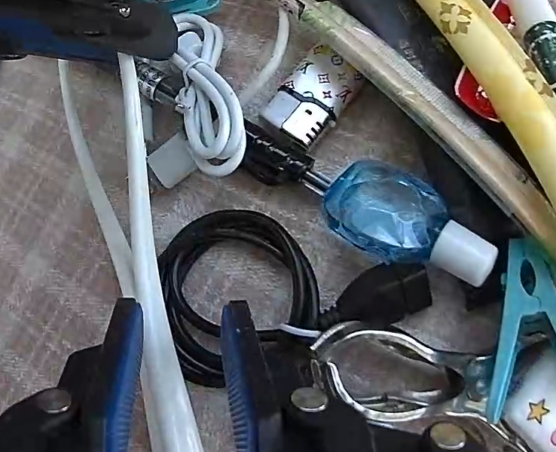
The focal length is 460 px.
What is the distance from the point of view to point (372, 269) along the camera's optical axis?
0.130 metres

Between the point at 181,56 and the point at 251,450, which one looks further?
the point at 181,56

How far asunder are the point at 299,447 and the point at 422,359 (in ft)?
0.198

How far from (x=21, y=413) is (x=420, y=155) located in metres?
0.129

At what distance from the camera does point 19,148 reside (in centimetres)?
16.8

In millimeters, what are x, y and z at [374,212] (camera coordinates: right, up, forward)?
(27, 4, 127)

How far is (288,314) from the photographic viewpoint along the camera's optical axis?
0.142 metres

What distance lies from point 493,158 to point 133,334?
0.102m

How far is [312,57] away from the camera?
14.8 cm

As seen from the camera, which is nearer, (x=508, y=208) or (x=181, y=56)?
(x=508, y=208)

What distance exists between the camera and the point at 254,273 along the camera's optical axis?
0.145 metres

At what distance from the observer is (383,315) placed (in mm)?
126

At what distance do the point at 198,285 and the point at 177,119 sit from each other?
0.192ft

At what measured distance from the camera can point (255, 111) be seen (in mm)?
151

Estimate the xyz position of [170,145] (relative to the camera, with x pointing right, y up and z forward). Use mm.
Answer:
(-35, 26, 146)

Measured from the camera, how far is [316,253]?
144 mm

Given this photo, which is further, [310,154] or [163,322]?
[310,154]
